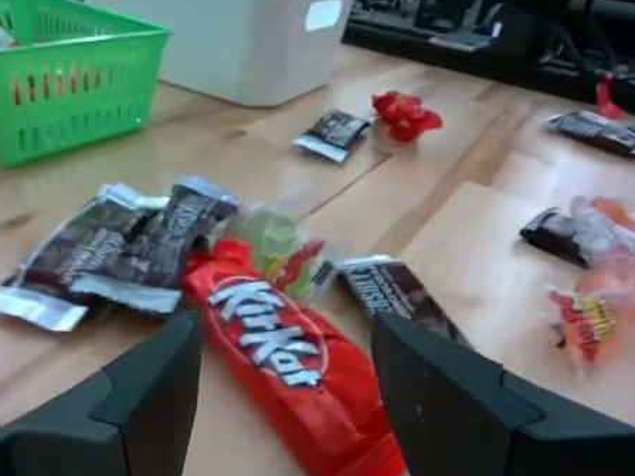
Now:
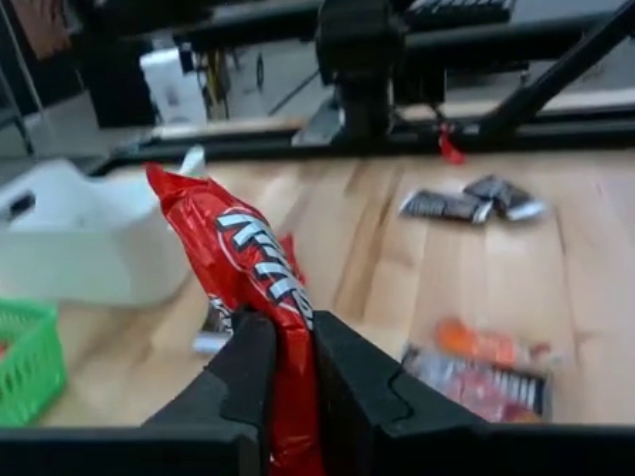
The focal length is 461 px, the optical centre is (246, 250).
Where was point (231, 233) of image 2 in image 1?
moved
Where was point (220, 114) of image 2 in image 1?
hidden
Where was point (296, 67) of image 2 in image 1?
hidden
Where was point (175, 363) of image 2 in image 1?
[264, 150]
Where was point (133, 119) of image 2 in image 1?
hidden
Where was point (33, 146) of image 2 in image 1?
hidden
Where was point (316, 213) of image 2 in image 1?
[442, 101]
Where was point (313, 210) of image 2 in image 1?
[439, 99]
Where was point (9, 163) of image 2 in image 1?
hidden
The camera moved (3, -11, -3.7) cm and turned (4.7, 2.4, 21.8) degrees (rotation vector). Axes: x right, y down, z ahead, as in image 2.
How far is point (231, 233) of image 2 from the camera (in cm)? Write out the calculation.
Match in image 1: it moved, so can't triangulate
Depth by eye ≈ 11.2 cm
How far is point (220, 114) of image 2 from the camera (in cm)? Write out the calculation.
Match in image 1: hidden, so can't triangulate
Depth by eye ≈ 377.3 cm
